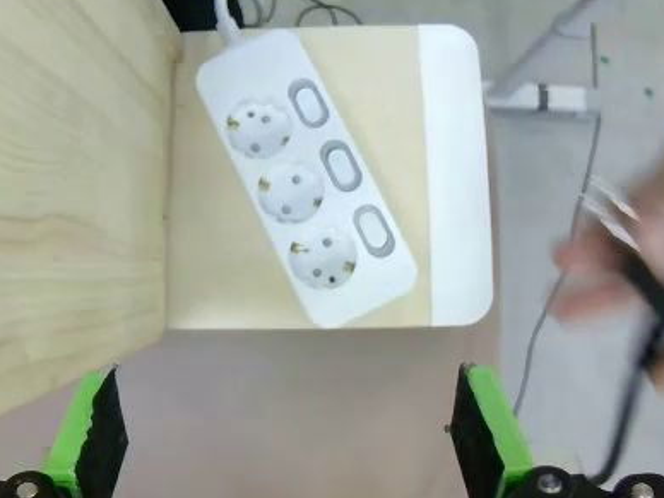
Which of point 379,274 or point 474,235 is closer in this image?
point 379,274

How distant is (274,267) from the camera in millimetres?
384

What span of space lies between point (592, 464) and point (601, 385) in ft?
0.627

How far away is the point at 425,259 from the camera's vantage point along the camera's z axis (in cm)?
38.4

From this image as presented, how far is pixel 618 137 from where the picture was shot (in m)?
1.349

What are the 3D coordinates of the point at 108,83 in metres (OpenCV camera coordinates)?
(-0.097, -0.073, 0.253)

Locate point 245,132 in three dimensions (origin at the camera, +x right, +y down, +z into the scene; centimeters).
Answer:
(-4.9, -6.6, 34.6)

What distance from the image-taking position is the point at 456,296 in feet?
1.260

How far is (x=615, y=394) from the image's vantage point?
133.2 cm

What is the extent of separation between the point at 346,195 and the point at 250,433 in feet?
0.643

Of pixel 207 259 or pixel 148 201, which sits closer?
pixel 148 201

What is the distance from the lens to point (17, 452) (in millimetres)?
426

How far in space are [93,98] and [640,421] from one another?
1.467 m

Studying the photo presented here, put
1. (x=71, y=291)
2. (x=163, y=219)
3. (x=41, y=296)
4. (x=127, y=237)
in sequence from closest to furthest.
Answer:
1. (x=41, y=296)
2. (x=71, y=291)
3. (x=127, y=237)
4. (x=163, y=219)

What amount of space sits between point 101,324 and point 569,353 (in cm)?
126.5

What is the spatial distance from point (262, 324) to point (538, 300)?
1.076 metres

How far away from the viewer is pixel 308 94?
0.349 metres

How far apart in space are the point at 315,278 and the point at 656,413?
4.368 feet

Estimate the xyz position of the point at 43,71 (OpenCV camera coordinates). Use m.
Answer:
(-0.094, -0.058, 0.183)

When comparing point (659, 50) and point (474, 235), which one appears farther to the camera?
point (659, 50)

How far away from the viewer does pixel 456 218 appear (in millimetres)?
385

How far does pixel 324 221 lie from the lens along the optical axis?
347 millimetres

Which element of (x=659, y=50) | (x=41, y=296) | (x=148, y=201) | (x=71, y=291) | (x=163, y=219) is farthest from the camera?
(x=659, y=50)
